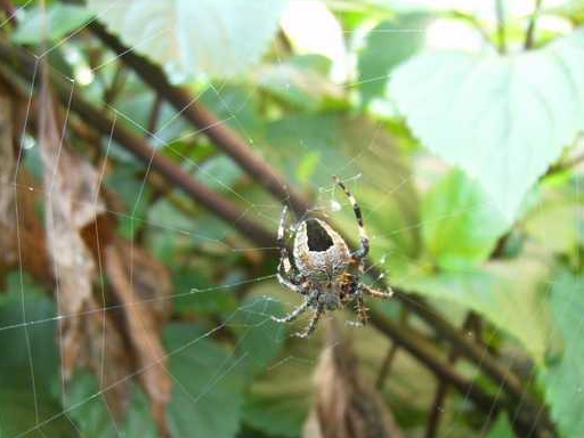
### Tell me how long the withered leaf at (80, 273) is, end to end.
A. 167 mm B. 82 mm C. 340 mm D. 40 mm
B

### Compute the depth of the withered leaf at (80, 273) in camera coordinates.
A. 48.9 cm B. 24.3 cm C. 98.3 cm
B

